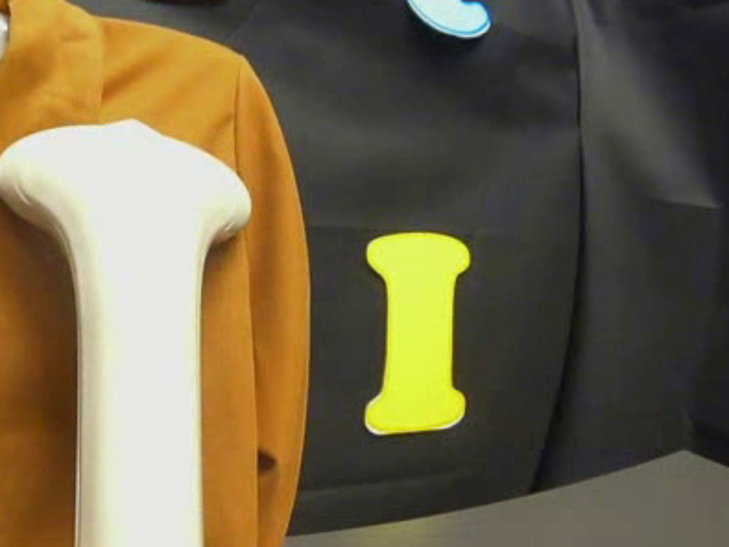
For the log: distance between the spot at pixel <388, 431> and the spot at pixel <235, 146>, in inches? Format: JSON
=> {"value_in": 25.1}
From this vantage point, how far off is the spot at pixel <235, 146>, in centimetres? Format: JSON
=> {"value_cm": 29.5}
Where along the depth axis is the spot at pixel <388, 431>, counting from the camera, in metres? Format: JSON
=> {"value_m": 0.833}
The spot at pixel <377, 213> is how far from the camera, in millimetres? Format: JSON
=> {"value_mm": 812}
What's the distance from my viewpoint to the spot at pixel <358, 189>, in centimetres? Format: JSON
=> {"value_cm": 79.8}
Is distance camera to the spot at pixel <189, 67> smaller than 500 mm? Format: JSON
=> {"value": true}
